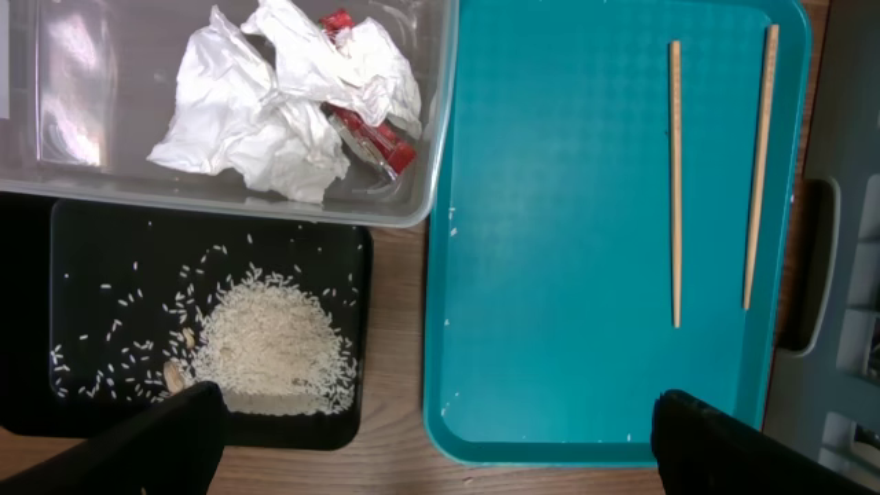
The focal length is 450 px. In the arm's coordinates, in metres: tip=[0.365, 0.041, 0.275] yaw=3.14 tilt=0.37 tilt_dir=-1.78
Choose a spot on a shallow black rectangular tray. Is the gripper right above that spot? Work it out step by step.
Shallow black rectangular tray: at (114, 234)
Going straight down, the gripper lands at: (414, 258)
Gap right in the picture ~ -0.241 m
Gap up in the picture ~ 0.019 m
Picture right, in the arm's axes = (cos(yaw), sin(yaw)) = (cos(3.14), sin(3.14)) = (-1.000, 0.002)
Picture up, in the arm's axes = (-sin(yaw), cos(yaw)) = (-0.002, -1.000)
Move = gap right * picture right + gap up * picture up = -0.241 * (-1.000, 0.002) + 0.019 * (-0.002, -1.000) = (0.241, -0.019) m
New position = tip + move = (0.365, 0.041) + (0.241, -0.019) = (0.606, 0.022) m
Distance to move = sqrt(0.241**2 + (-0.019)**2) = 0.242 m
Lined up (within 0.02 m)? 0.242 >= 0.02, so no
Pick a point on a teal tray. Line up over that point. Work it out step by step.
Teal tray: at (557, 351)
Going straight down, the gripper lands at: (414, 258)
Gap right in the picture ~ 0.126 m
Gap up in the picture ~ -0.082 m
Picture right, in the arm's axes = (cos(yaw), sin(yaw)) = (cos(3.14), sin(3.14)) = (-1.000, 0.002)
Picture up, in the arm's axes = (-sin(yaw), cos(yaw)) = (-0.002, -1.000)
Move = gap right * picture right + gap up * picture up = 0.126 * (-1.000, 0.002) + (-0.082) * (-0.002, -1.000) = (-0.126, 0.082) m
New position = tip + move = (0.365, 0.041) + (-0.126, 0.082) = (0.239, 0.123) m
Distance to move = sqrt((-0.126)**2 + 0.082**2) = 0.150 m
Already lined up (within 0.02 m)? 0.150 >= 0.02, so no
